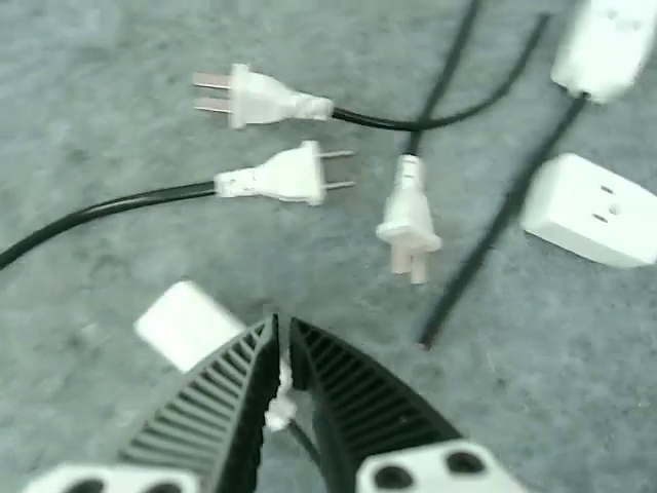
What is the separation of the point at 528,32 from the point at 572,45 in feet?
0.093

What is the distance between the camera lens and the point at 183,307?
15.2 centimetres

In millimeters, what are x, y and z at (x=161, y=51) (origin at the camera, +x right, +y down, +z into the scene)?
(-71, -84, 201)

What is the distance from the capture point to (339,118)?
7.76 inches

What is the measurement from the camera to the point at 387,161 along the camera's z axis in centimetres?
19.6

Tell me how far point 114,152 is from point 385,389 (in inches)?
5.91

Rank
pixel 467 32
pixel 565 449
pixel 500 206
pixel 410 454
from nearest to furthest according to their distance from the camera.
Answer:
pixel 410 454 → pixel 565 449 → pixel 500 206 → pixel 467 32

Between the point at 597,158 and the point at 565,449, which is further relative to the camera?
the point at 597,158

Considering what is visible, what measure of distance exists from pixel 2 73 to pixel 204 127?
88 millimetres

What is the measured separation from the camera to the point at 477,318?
0.599ft

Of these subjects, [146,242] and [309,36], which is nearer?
[146,242]

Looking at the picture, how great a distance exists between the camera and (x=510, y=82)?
0.689 ft

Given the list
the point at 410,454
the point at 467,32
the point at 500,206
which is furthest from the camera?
the point at 467,32

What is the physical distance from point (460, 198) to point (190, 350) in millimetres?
122

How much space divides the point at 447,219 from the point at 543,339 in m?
0.060

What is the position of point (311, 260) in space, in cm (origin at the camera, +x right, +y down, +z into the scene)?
(-0.6, 0.5, 18.3)

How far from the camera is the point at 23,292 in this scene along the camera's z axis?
0.564 ft

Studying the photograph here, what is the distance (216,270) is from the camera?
0.588ft

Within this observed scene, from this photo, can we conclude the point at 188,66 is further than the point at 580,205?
Yes

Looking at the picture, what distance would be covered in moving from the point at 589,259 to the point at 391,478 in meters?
0.157

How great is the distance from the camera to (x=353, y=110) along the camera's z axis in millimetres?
201

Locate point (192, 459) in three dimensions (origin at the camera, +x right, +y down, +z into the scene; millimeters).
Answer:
(-22, 36, 78)

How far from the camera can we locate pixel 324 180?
19.2 centimetres
